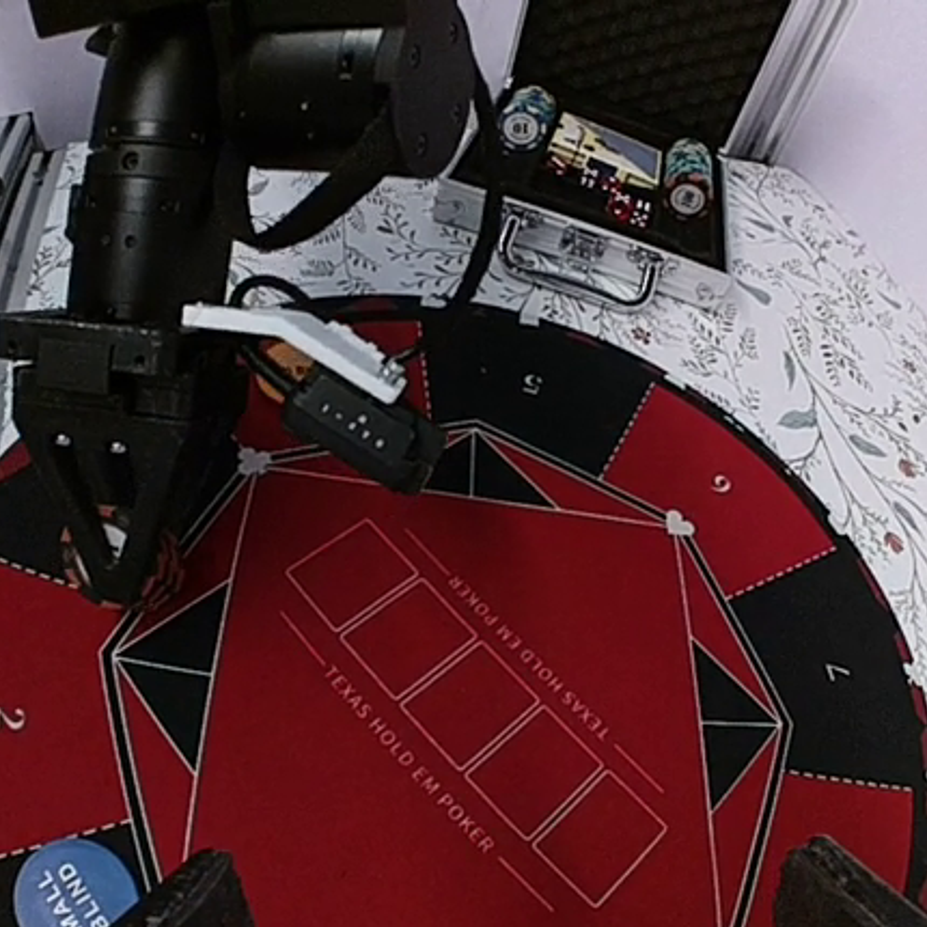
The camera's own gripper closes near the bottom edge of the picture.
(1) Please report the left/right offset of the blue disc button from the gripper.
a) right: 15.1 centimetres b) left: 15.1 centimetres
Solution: b
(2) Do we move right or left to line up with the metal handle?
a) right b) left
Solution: a
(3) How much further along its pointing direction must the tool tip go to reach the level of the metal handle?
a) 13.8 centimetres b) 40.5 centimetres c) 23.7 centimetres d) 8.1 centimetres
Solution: b
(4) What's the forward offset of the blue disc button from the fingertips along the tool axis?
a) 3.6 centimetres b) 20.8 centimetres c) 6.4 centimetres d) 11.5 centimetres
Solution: c
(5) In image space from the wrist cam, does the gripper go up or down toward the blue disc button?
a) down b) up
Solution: a
